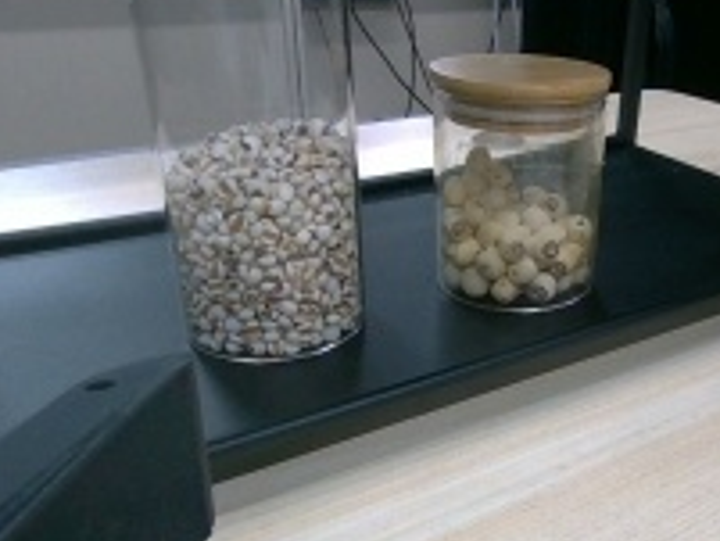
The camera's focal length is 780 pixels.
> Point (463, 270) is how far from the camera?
30.9 cm
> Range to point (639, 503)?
20.1 cm
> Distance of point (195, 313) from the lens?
27.7 cm
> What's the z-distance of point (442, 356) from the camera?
27.3 cm
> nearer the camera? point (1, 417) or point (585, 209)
point (1, 417)
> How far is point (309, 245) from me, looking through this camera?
25.9 cm
